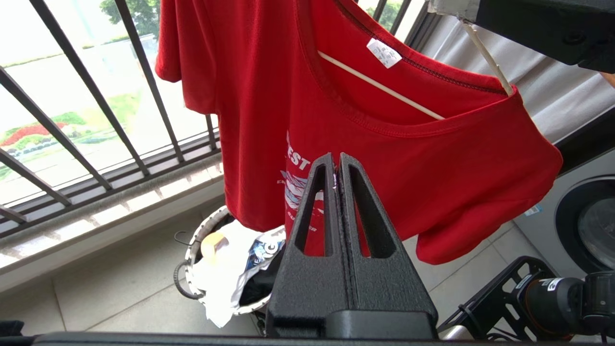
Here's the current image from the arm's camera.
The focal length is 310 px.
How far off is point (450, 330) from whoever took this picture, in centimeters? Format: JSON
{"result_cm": 54.7}
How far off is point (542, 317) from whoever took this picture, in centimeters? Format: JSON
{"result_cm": 53.1}
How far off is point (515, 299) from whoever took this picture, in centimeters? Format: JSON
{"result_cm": 56.6}
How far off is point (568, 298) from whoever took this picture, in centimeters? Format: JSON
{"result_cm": 50.6}
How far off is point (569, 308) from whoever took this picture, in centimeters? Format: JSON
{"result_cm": 50.2}
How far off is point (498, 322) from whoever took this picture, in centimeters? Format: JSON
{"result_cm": 57.8}
